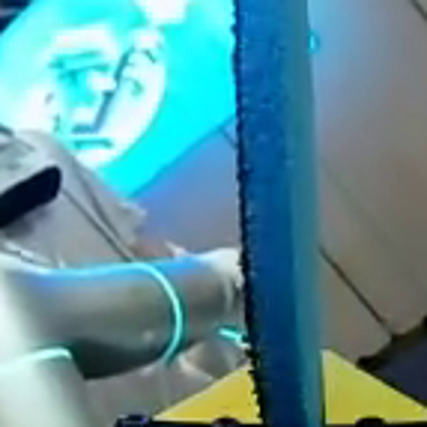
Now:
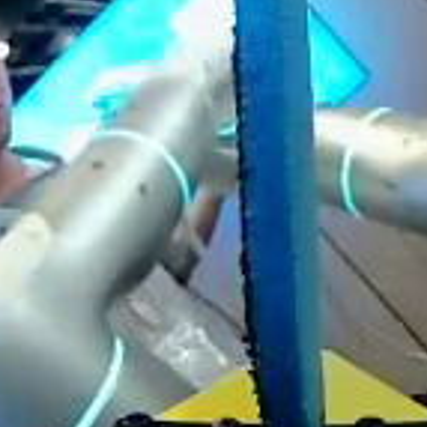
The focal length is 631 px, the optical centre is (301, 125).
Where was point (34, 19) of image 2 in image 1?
out of view
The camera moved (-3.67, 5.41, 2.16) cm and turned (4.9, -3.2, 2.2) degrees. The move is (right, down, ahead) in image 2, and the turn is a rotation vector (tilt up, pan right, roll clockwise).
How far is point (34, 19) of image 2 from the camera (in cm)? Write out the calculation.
Same point in image 1: out of view, so can't triangulate
Depth by eye ≈ 715.2 cm
